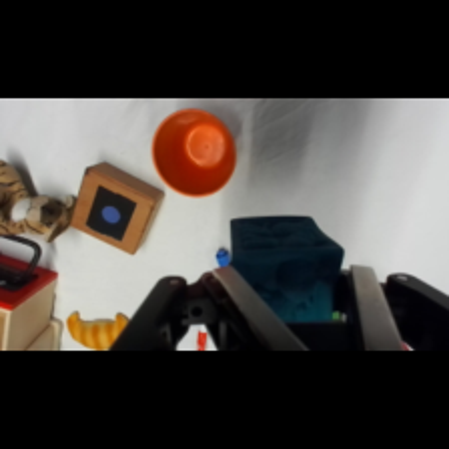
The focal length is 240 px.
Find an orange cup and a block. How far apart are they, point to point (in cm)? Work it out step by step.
Orange cup: pixel (193, 151), depth: about 29.6 cm
Block: pixel (115, 207), depth: about 29.6 cm
Gap in the image plane: about 11.8 cm
Depth gap = 29.6 - 29.6 = 0.0 cm
Distance = sqrt(gap in the image plane^2 + depth gap^2) = sqrt(11.8^2 + 0.0^2) = 11.8 cm
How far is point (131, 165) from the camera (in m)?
0.313
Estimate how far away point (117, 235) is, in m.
0.311
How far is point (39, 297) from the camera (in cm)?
36.1
